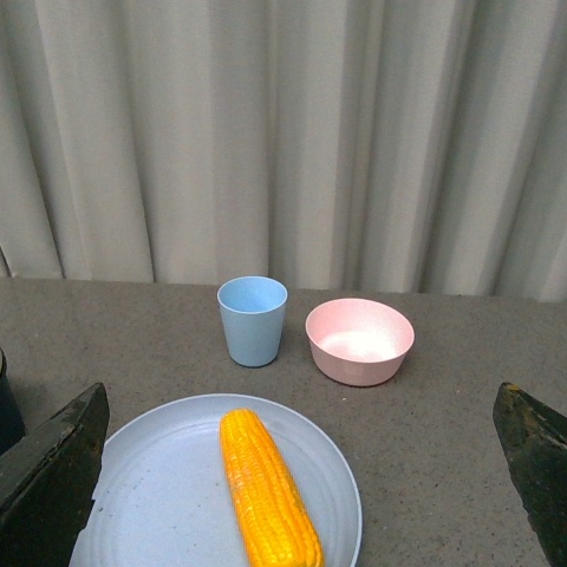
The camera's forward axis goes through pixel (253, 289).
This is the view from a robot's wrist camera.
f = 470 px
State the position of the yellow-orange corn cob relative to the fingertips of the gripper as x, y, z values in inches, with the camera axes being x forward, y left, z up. 9.6, -0.1, -4.9
